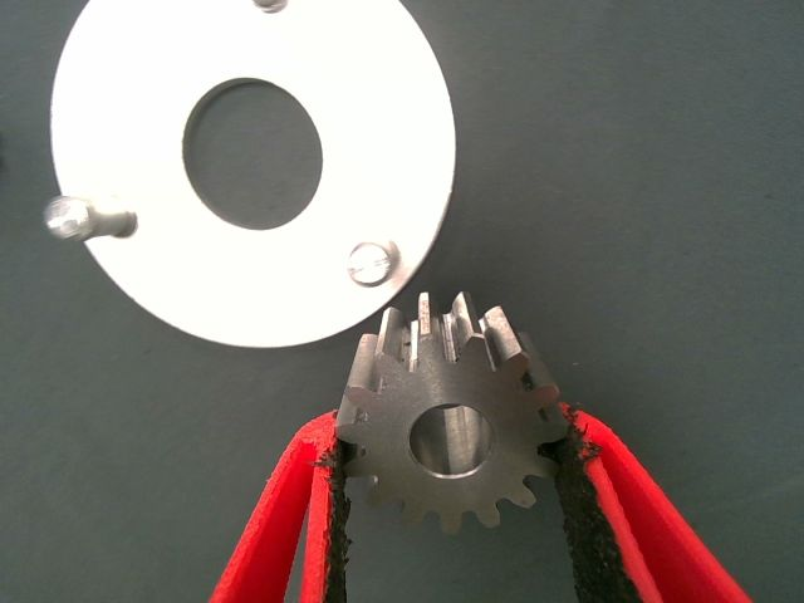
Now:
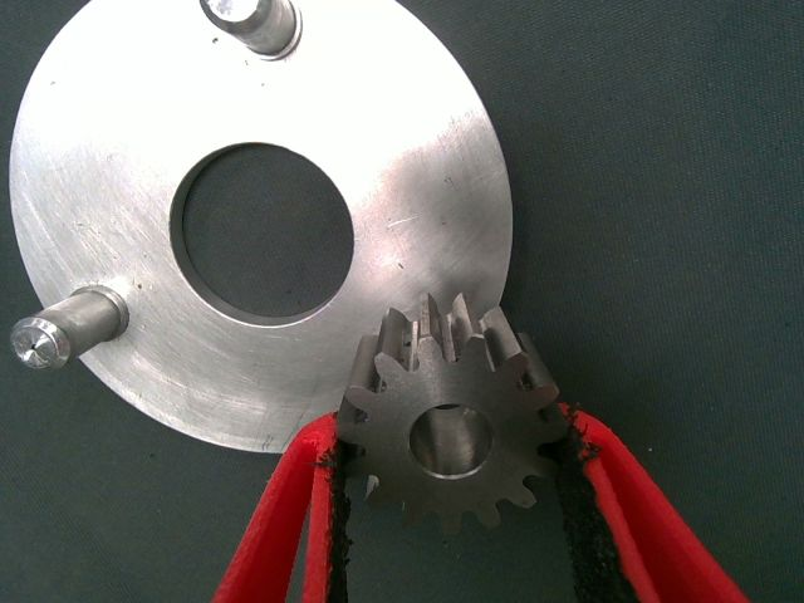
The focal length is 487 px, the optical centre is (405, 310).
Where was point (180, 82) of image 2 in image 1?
[198, 27]
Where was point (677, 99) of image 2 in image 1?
[591, 64]
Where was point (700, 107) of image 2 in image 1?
[609, 71]
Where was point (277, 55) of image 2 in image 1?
[273, 8]
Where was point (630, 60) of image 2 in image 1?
[553, 32]
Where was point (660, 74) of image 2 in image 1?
[577, 44]
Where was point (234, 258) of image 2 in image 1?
[230, 176]
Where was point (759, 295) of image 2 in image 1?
[665, 232]
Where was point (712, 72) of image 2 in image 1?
[618, 44]
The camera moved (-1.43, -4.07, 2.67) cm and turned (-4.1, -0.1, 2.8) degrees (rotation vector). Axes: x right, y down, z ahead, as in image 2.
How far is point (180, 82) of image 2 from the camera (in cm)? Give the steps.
Same point in image 1: (198, 27)
Lens distortion: small
Corrected for the turn = (198, 27) rotated by (4.1, 0.1, -2.8) degrees = (175, -10)
Parallax in y = -10 - 82 = -92 px
Pixels from centre = -10 - 310 = -320 px
Depth = (focal length · move down - pixels from centre · move ahead) / parallax = (487 · (-4.07) - (-320) · 2.67) / (-92) = (-1982.09 - (-854.4)) / (-92) = -1127.69 / (-92) = 12.3 cm
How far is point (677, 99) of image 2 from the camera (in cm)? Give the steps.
Same point in image 1: (591, 64)
Lens distortion: small
Corrected for the turn = (591, 64) rotated by (4.1, 0.1, -2.8) degrees = (586, 9)
Parallax in x = 586 - 677 = -91 px
Pixels from centre = 586 - 405 = 181 px
Depth = (focal length · move right - pixels from centre · move ahead) / parallax = (487 · (-1.43) - 181 · 2.67) / (-91) = (-696.41 - 483.27) / (-91) = -1179.68 / (-91) = 13.0 cm
